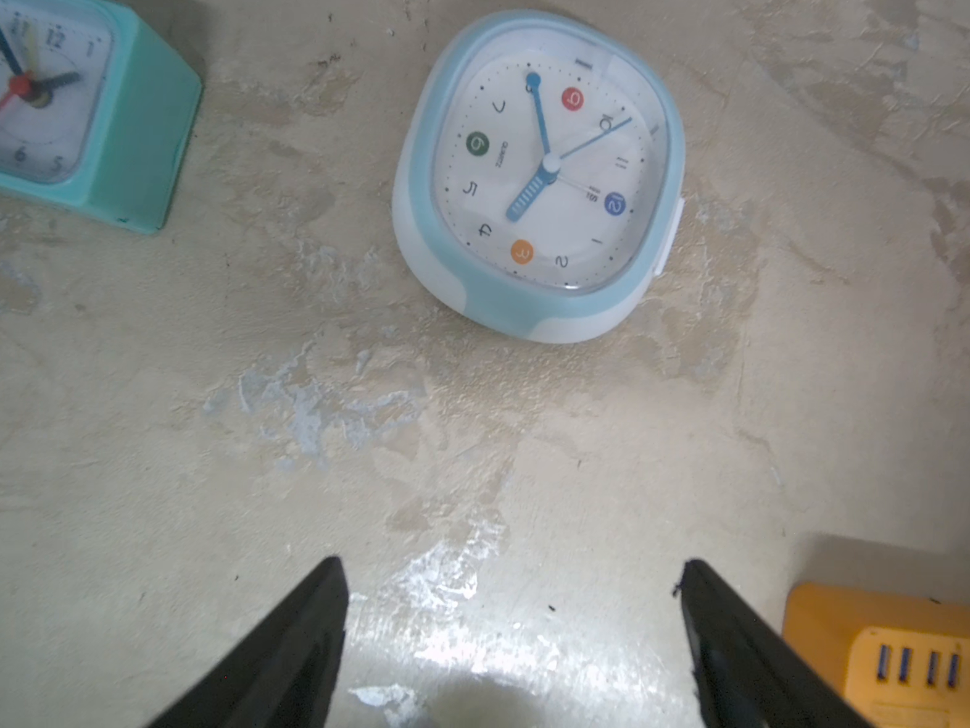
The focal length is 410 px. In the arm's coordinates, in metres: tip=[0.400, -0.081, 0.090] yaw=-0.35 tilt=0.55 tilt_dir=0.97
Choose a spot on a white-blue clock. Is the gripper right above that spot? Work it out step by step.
White-blue clock: pixel (544, 158)
Where the gripper would land: (492, 492)
Offset right in the picture ≈ 0.015 m
Offset up in the picture ≈ 0.112 m
Picture right, in the arm's axes = (cos(yaw), sin(yaw)) = (cos(-0.35), sin(-0.35)) = (0.939, -0.343)
Picture up, in the arm's axes = (-sin(yaw), cos(yaw)) = (0.343, 0.939)
Move = offset right × picture right + offset up × picture up = 0.015 × (0.939, -0.343) + 0.112 × (0.343, 0.939) = (0.053, 0.100) m
Target = tip + move = (0.400, -0.081) + (0.053, 0.100) = (0.453, 0.019) m
Length of the move = √(0.053² + 0.100²) = 0.113 m
Lined up (within 0.02 m)? 0.113 ≥ 0.02, so no
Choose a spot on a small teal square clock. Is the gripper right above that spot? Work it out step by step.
Small teal square clock: pixel (71, 96)
Where the gripper would land: (492, 492)
Offset right in the picture ≈ -0.129 m
Offset up in the picture ≈ 0.122 m
Picture right, in the arm's axes = (cos(yaw), sin(yaw)) = (cos(-0.35), sin(-0.35)) = (0.939, -0.343)
Picture up, in the arm's axes = (-sin(yaw), cos(yaw)) = (0.343, 0.939)
Move = offset right × picture right + offset up × picture up = -0.129 × (0.939, -0.343) + 0.122 × (0.343, 0.939) = (-0.079, 0.159) m
Target = tip + move = (0.400, -0.081) + (-0.079, 0.159) = (0.321, 0.078) m
Length of the move = √((-0.079)² + 0.159²) = 0.178 m
Lined up (within 0.02 m)? 0.178 ≥ 0.02, so no
